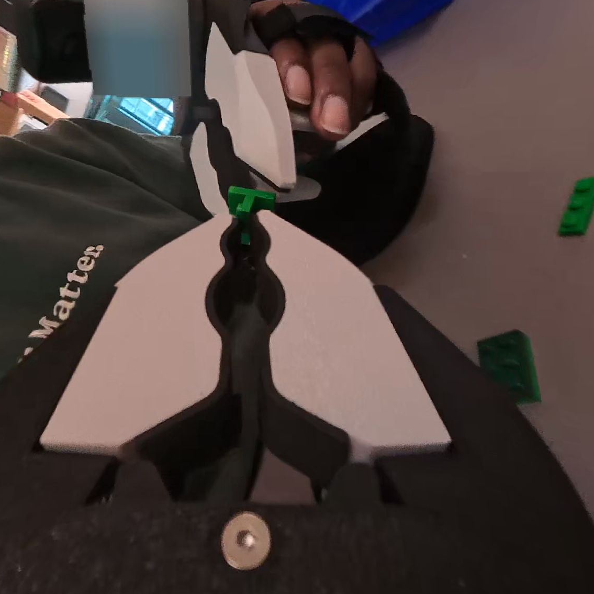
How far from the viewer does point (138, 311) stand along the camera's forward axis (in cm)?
8.6

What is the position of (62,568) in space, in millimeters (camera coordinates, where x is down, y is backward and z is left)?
(30, -48, 27)

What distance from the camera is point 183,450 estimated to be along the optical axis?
2.80 inches

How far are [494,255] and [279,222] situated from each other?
4.83 inches

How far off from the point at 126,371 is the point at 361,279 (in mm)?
55

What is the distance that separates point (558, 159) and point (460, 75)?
14.0 centimetres

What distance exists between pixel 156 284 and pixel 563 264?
15.3cm

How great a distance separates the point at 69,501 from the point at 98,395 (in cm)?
1.7

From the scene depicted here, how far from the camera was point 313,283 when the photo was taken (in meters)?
0.098

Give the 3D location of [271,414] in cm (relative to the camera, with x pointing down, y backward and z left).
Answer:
(2.0, -7.6, 0.5)

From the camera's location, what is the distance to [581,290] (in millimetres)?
161

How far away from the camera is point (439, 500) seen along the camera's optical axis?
0.210 ft

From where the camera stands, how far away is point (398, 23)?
412 mm

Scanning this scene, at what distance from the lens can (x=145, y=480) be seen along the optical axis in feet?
0.197

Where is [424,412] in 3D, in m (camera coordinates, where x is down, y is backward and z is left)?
(0.018, -0.075, -0.020)

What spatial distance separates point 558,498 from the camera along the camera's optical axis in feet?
0.217

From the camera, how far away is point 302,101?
15.7 cm
